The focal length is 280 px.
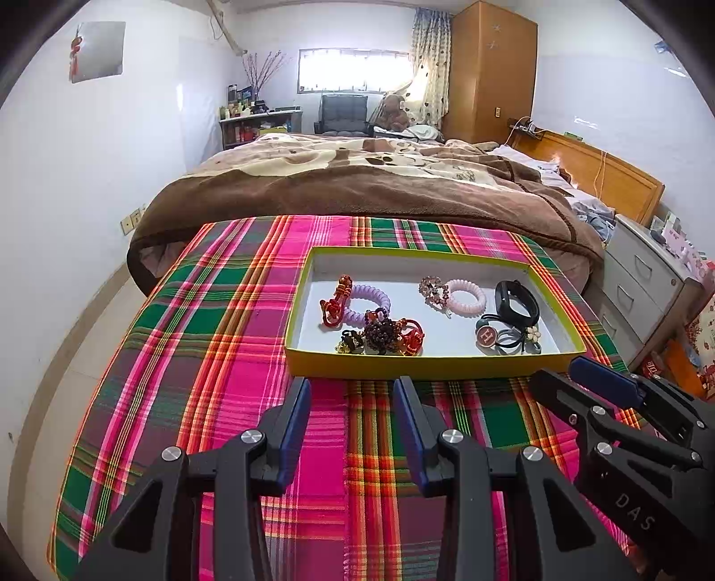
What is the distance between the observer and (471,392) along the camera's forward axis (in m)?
0.206

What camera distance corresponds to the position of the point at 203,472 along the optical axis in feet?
0.204

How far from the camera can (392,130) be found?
2221 mm

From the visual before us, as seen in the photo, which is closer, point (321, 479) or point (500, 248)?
point (321, 479)

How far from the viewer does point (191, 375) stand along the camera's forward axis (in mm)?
201

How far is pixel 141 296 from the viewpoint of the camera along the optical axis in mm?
1057

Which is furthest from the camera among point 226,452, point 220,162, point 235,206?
point 220,162

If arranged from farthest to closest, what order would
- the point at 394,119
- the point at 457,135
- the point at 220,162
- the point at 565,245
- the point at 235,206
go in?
the point at 394,119, the point at 457,135, the point at 220,162, the point at 565,245, the point at 235,206

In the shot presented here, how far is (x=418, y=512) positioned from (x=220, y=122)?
289.4cm

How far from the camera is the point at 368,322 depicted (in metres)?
0.235

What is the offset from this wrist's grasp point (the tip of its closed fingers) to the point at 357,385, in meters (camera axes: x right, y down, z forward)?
(0.002, 0.022, 0.078)

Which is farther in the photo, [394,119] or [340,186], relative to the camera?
[394,119]

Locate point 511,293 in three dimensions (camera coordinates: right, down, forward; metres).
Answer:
(0.197, -0.024, 0.304)

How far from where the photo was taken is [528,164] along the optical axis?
129.7 centimetres

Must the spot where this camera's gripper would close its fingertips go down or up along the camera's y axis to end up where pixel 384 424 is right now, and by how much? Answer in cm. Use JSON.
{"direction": "down", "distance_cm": 4.5}

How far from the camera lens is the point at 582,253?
0.712 m

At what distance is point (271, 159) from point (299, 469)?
973mm

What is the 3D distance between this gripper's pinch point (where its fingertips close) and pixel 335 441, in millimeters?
70

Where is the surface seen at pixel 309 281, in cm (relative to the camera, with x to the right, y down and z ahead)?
(-4.7, -3.2, 28.2)

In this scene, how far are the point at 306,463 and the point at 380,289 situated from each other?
0.630ft

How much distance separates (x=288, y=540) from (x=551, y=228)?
3.329 feet

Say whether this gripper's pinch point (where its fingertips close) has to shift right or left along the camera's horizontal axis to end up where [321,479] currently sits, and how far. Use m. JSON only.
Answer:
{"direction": "left", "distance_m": 0.021}

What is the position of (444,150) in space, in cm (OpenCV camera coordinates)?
(48.2, -86.6, 122.3)

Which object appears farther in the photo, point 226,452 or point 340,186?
point 340,186

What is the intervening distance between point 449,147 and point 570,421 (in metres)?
1.565

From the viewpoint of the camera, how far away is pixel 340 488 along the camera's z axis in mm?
149

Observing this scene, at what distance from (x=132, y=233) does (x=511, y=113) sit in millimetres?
2872
